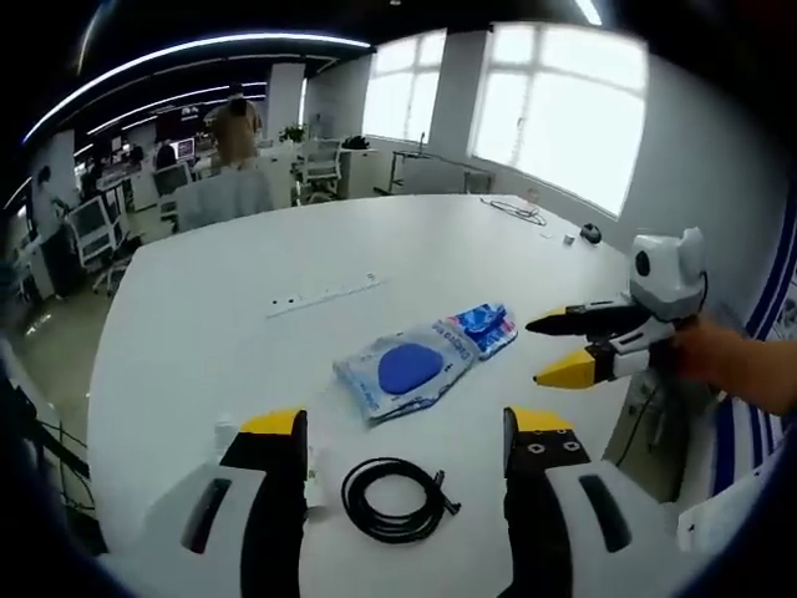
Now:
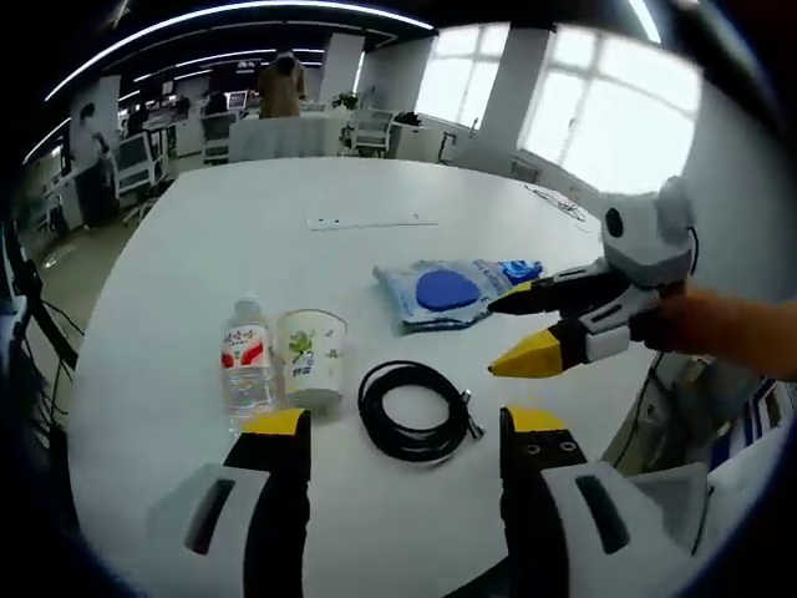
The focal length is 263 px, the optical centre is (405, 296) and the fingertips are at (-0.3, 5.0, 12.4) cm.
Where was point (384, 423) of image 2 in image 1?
[367, 515]
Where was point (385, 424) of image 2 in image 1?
[369, 515]
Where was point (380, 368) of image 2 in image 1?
[357, 468]
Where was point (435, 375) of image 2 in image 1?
[407, 465]
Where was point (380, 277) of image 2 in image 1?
[339, 372]
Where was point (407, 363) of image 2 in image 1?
[380, 459]
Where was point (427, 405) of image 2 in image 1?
[405, 492]
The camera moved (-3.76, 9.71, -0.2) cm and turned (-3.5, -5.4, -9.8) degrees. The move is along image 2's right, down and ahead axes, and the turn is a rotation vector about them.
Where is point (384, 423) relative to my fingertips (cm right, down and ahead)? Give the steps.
In image 1: (367, 515)
Lens distortion: too large to triangulate
Depth ~ 23.0 cm
Right of the camera ~ -2.1 cm
Down from the camera ~ 12.1 cm
From the fingertips = (right, down, depth) - fingertips = (-2.1, 12.1, 23.0) - (-0.3, 5.0, 12.4) = (-1.8, 7.1, 10.6) cm
Between the fingers? no
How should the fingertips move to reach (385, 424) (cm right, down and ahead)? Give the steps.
In image 1: (369, 515)
Lens distortion: too large to triangulate
Depth ~ 23.0 cm
Right of the camera ~ -2.0 cm
Down from the camera ~ 12.2 cm
From the fingertips = (right, down, depth) - fingertips = (-2.0, 12.2, 23.0) - (-0.3, 5.0, 12.4) = (-1.7, 7.2, 10.6) cm
Between the fingers? no
